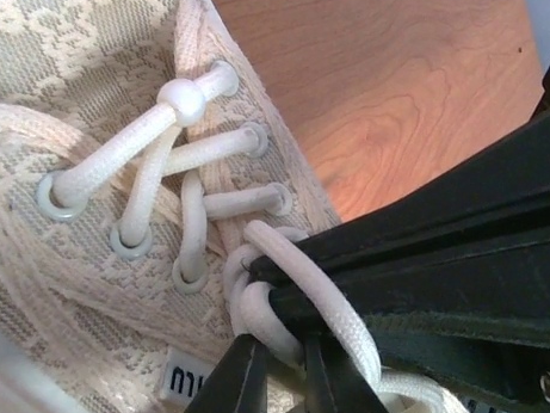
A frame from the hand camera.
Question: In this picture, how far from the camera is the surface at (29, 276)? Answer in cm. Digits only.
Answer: 8

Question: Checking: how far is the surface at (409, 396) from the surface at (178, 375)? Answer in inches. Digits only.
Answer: 2

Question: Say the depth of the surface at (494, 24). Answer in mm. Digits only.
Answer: 430

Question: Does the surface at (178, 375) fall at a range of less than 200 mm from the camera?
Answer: Yes

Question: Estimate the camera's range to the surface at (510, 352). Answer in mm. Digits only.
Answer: 107

